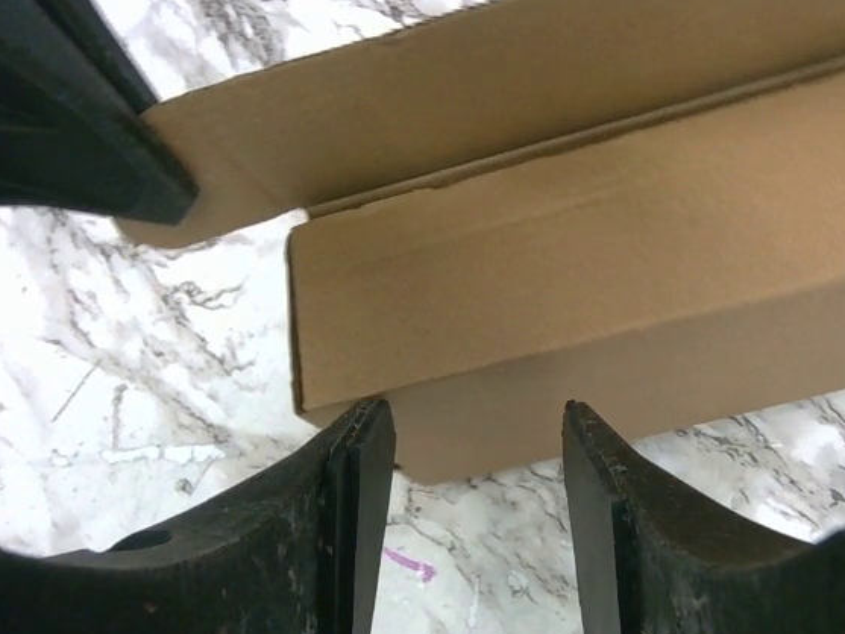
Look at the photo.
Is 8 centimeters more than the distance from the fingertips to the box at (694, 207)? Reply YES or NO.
YES
